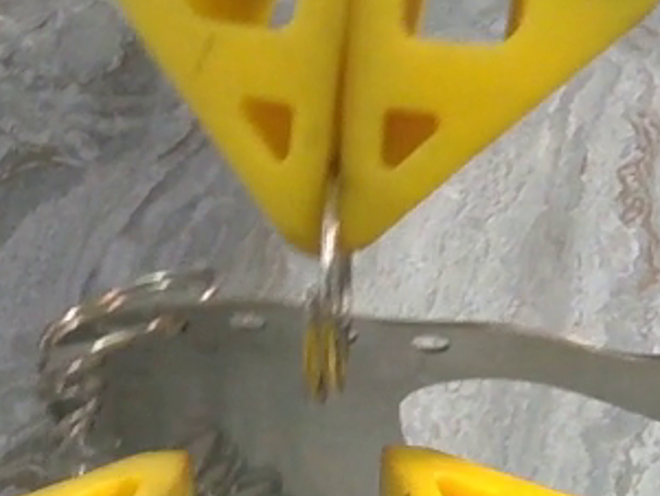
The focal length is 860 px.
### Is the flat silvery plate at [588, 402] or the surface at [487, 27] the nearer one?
the flat silvery plate at [588, 402]

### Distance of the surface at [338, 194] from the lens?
It's 8 cm away.

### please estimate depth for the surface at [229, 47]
7 cm from the camera.

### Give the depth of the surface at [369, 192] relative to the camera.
8 cm or so.

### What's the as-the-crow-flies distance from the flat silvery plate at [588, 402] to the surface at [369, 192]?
Roughly 23 cm in a straight line.

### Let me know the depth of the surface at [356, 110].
Approximately 8 cm.

